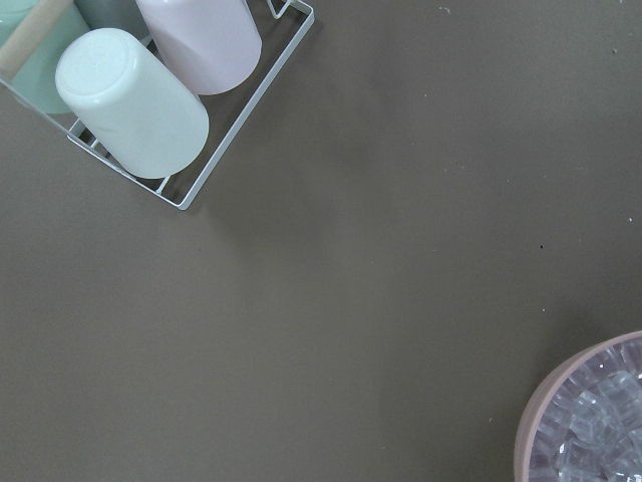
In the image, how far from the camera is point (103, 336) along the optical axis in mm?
407

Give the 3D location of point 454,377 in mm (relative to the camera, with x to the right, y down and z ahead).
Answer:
(111, 111, 387)

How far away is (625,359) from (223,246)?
1.055 feet

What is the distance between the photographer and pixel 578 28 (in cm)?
43.8

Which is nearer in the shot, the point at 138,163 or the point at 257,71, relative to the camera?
the point at 138,163

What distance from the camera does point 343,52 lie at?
0.44m

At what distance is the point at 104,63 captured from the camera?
274 millimetres

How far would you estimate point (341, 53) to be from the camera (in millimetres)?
444

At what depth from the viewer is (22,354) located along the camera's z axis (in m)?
0.41

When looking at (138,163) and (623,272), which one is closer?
(138,163)

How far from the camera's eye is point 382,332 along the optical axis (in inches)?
15.60

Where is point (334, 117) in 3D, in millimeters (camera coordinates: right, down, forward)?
(12, -117, 433)

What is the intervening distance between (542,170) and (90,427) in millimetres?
450

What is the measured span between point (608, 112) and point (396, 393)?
31.5 centimetres

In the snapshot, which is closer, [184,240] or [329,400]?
[329,400]

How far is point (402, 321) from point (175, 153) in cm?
22.6

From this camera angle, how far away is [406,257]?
0.41 metres

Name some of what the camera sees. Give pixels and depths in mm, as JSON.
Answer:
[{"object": "cup rack", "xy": [185, 204], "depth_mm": 418}]
